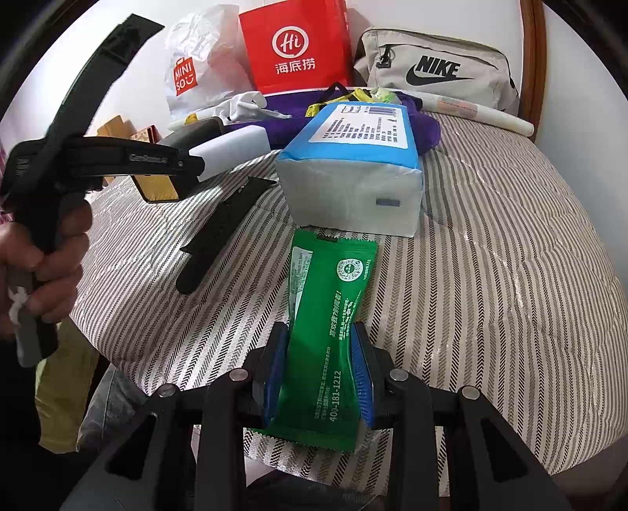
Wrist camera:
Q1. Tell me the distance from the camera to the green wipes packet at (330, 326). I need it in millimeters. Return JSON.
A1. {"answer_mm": 121}

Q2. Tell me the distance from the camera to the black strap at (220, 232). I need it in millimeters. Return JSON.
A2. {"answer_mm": 189}

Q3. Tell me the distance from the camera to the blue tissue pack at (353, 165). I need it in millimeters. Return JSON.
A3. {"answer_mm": 126}

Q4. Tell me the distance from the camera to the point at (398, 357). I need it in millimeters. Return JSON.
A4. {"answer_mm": 114}

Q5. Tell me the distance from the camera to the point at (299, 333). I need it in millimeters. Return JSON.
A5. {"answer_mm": 117}

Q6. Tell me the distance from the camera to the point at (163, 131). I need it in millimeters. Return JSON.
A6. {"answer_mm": 699}

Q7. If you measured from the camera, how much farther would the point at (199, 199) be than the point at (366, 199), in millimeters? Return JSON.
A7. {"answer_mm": 91}

